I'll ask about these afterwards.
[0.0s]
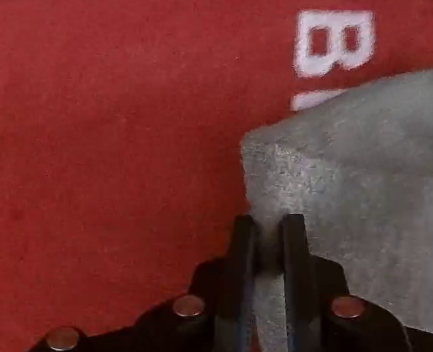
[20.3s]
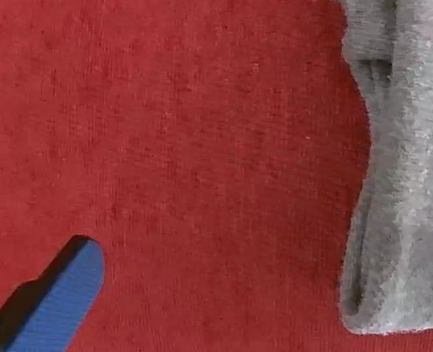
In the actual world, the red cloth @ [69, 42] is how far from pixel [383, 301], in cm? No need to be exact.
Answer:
16 cm
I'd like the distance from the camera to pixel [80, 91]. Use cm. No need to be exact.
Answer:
16 cm
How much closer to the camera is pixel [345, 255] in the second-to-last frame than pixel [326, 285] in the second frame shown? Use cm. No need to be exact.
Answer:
2 cm
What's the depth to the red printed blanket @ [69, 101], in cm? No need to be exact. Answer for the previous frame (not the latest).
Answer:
14 cm
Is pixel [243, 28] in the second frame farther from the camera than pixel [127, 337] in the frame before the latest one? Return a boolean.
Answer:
true
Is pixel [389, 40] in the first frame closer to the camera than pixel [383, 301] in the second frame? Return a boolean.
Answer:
false
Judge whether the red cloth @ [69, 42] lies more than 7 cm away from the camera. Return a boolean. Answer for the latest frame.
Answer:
true
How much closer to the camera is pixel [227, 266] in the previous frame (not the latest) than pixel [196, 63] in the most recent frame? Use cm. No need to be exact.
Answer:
5 cm
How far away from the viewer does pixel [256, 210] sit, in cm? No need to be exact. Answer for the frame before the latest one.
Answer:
13 cm
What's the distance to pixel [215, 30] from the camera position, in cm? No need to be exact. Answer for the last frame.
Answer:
15 cm
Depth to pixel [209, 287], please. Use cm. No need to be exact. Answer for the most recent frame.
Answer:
16 cm
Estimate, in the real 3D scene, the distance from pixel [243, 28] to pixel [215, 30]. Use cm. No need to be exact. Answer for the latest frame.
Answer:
1 cm
